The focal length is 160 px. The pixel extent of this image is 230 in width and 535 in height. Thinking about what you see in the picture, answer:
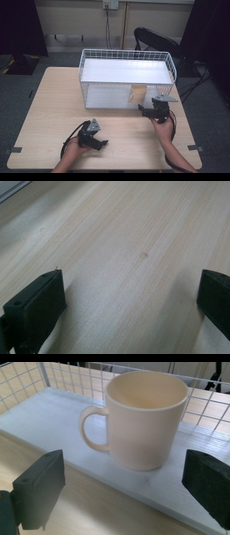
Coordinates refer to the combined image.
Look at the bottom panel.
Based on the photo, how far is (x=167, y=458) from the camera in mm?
207

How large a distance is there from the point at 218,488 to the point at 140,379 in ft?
0.490

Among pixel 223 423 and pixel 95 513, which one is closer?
pixel 95 513

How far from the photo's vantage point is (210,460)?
0.084 meters

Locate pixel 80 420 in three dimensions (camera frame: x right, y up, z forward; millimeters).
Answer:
(-35, 28, 155)

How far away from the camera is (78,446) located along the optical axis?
0.753 feet

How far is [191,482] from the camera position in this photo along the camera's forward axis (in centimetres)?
9.4

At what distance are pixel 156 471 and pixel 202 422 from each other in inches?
5.68

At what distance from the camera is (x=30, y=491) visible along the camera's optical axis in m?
0.063

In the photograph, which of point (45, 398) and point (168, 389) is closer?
point (168, 389)

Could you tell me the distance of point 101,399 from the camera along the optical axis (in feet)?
1.092

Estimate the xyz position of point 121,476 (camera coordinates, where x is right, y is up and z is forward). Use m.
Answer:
(0.008, -0.035, 0.192)

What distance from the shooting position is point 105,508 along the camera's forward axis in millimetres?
183

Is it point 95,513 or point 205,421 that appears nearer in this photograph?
point 95,513

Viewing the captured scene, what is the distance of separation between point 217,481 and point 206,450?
0.164 m

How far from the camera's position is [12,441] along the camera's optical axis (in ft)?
0.864

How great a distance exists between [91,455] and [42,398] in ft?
0.676

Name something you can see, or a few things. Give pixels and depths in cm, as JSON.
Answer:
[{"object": "cream mug", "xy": [144, 423], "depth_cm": 14.0}]
